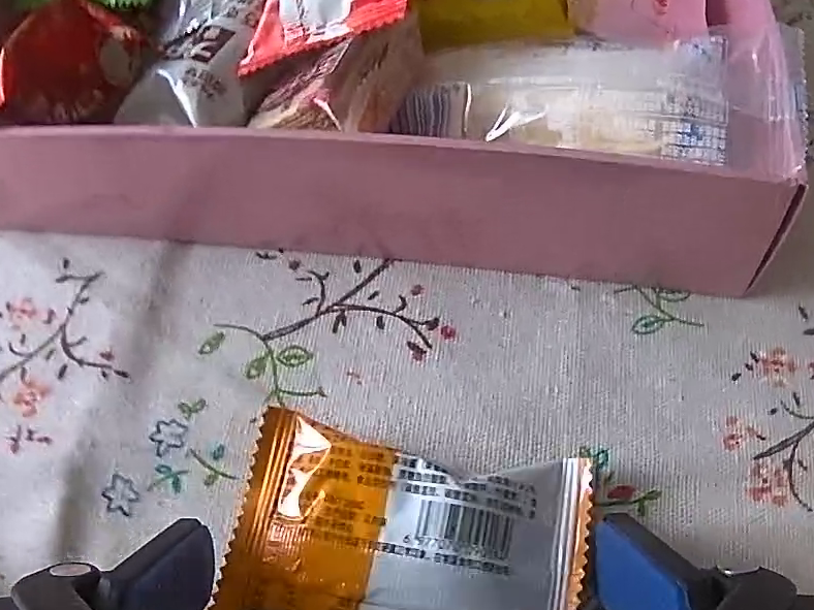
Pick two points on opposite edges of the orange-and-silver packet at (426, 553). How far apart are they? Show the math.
Physical size ≈ 6.2 cm
Opposite edges: (237, 522), (582, 579)
Size in the image = √((582 − 237)² + (579 − 522)²) = 350 px
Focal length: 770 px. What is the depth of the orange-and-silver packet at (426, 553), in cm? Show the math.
Depth = focal length × physical size / size in the image = 770 × 6.2 / 350 = 13.6 cm
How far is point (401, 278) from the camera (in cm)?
19.3
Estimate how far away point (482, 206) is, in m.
0.171
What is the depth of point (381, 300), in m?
0.191
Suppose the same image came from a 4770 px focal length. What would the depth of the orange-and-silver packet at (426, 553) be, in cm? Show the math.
Depth = focal length × physical size / size in the image = 4770 × 6.2 / 350 = 84.5 cm
